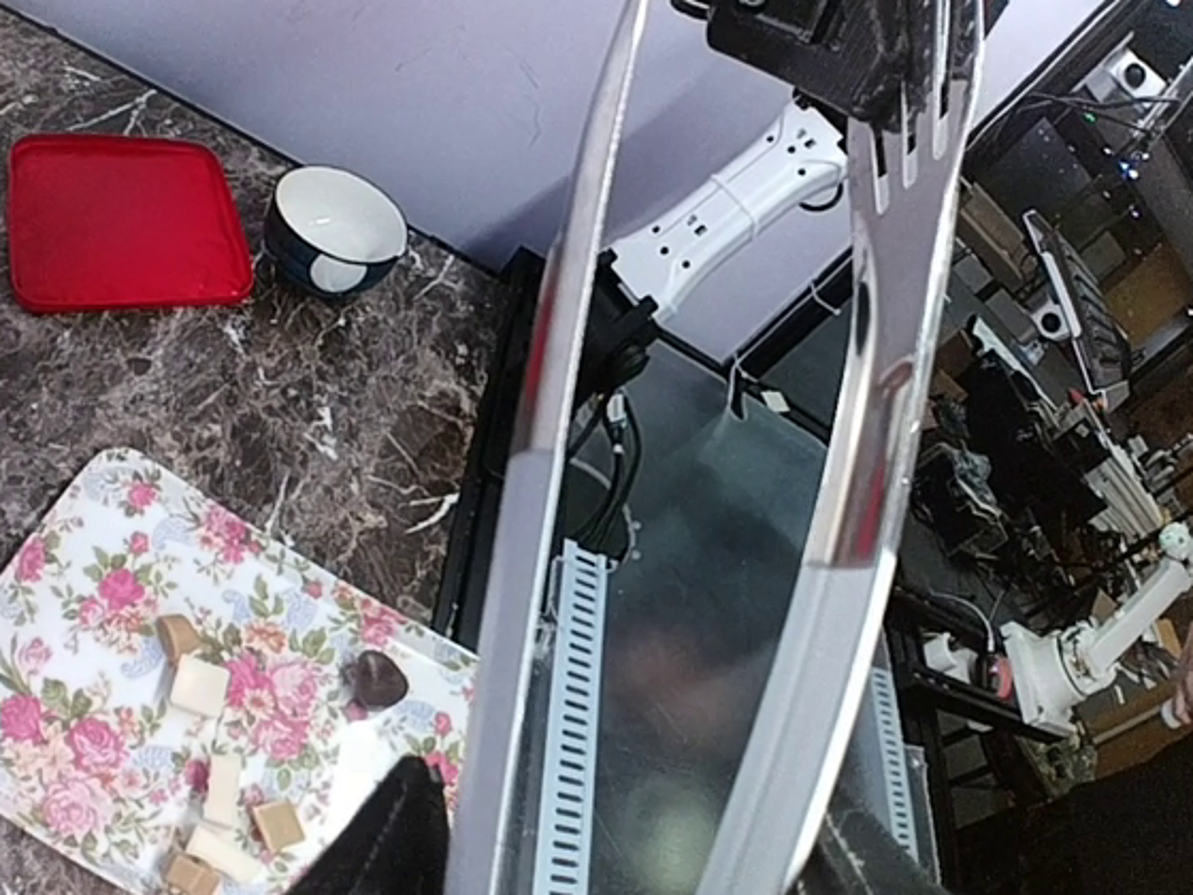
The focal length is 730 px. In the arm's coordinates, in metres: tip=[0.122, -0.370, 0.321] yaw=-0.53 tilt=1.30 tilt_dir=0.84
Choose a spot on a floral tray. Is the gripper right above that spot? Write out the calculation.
Floral tray: at (54, 727)
Where the gripper would land: (610, 788)
Offset right in the picture ≈ -0.108 m
Offset up in the picture ≈ 0.052 m
Picture right, in the arm's axes = (cos(yaw), sin(yaw)) = (cos(-0.53), sin(-0.53)) = (0.863, -0.506)
Picture up, in the arm's axes = (-sin(yaw), cos(yaw)) = (0.506, 0.863)
Move = offset right × picture right + offset up × picture up = -0.108 × (0.863, -0.506) + 0.052 × (0.506, 0.863) = (-0.067, 0.100) m
Target = tip + move = (0.122, -0.370) + (-0.067, 0.100) = (0.055, -0.270) m
Length of the move = √((-0.067)² + 0.100²) = 0.120 m
Lined up (within 0.02 m)? 0.120 ≥ 0.02, so no
